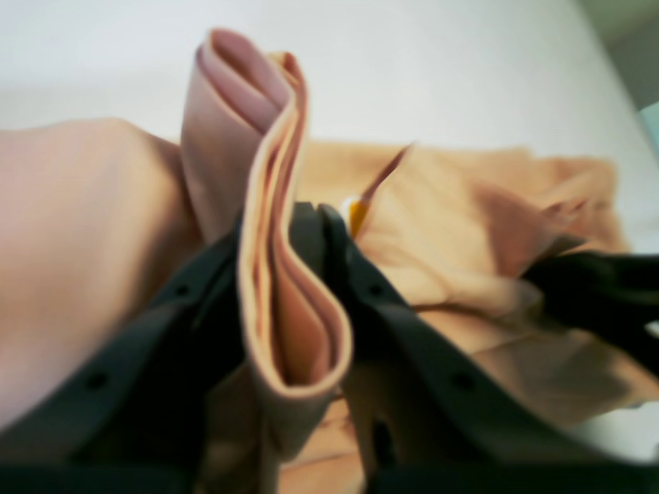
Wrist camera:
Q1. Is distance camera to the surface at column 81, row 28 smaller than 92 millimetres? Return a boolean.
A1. false

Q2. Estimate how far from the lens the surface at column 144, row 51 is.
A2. 164 millimetres

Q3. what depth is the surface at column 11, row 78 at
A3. 133 millimetres

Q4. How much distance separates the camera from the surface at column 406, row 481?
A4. 41 millimetres

